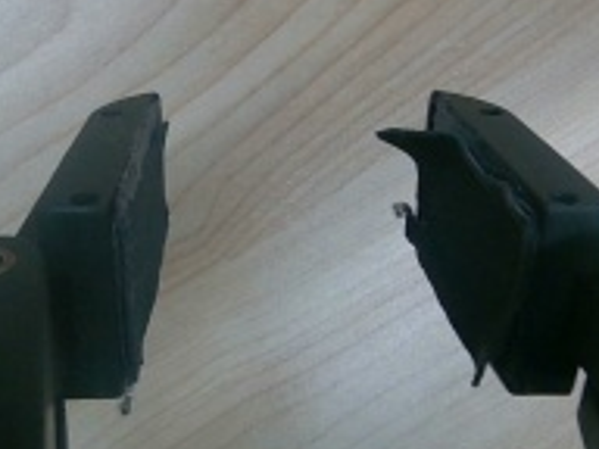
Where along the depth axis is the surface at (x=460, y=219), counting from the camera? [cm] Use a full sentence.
The surface at (x=460, y=219) lies at roughly 10.0cm from the camera.

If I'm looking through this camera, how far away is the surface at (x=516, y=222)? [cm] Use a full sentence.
The surface at (x=516, y=222) lies at roughly 8.4cm from the camera.

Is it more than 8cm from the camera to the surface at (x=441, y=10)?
yep

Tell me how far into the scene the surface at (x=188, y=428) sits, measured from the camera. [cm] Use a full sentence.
The camera sees the surface at (x=188, y=428) at a depth of 16.8cm.

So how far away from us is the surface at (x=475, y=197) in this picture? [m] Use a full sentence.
Measured from the camera, the surface at (x=475, y=197) is 0.095m away.

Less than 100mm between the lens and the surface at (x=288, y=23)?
nope

